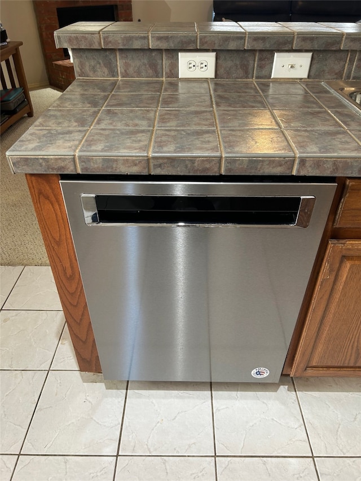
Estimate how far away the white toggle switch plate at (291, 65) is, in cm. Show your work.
Endpoints: (272, 65), (310, 65)
Actual size: about 13.0 cm
Size in the image = 310 - 272 = 38 px
Focal length: about 360 px
Distance from the camera = focal length * actual size / size in the image = 360 * 13.0 / 38 = 123.2 cm
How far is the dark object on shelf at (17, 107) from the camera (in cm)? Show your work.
Endpoints: (0, 108), (26, 104)
Actual size: about 24.9 cm
Size in the image = sqrt((26 - 0)^2 + (108 - 104)^2) = 26 px
Distance from the camera = focal length * actual size / size in the image = 360 * 24.9 / 26 = 344.8 cm
